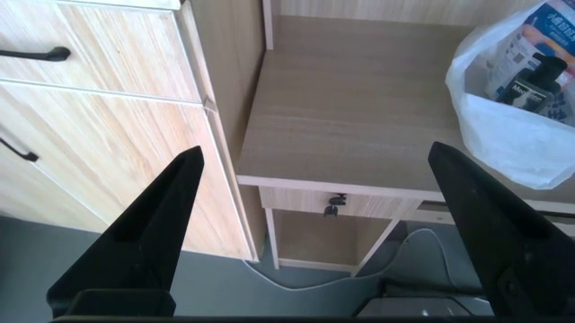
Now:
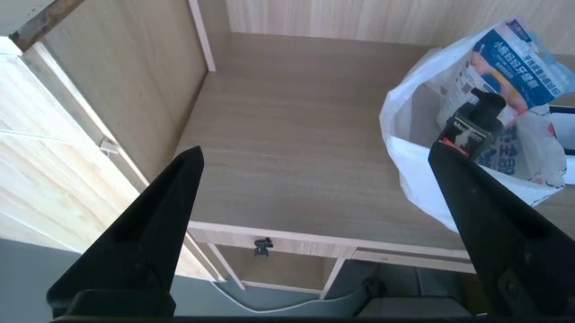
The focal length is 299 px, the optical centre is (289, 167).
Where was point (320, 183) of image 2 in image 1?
[388, 145]
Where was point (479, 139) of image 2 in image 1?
[538, 99]
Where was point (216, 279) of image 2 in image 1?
[252, 258]
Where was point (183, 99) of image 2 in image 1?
[250, 73]
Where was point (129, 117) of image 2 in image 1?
[223, 81]
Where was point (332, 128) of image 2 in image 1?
[391, 99]
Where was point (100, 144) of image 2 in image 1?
[204, 103]
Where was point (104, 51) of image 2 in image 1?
[215, 16]
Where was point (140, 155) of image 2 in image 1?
[226, 119]
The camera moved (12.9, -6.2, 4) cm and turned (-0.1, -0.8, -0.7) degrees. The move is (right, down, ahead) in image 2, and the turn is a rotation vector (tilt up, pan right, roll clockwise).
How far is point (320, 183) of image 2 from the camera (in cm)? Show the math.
Match in image 1: (388, 145)
Lens distortion: small
Corrected for the turn = (388, 145) rotated by (0.1, 0.8, 0.7) degrees = (393, 146)
Parallax in x = 393 − 320 = 73 px
Pixels from centre = 393 − 289 = 104 px
Depth = (focal length × move right − pixels from centre × move ahead) / parallax = (299 × 12.9 − 104 × 4) / 73 = (3857.1 − 416) / 73 = 3441.1 / 73 = 47.1 cm
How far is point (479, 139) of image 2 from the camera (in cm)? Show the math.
Match in image 1: (538, 99)
Lens distortion: small
Corrected for the turn = (538, 99) rotated by (0.1, 0.8, 0.7) degrees = (546, 101)
Parallax in x = 546 − 479 = 67 px
Pixels from centre = 546 − 289 = 257 px
Depth = (focal length × move right − pixels from centre × move ahead) / parallax = (299 × 12.9 − 257 × 4) / 67 = (3857.1 − 1028) / 67 = 2829.1 / 67 = 42.2 cm
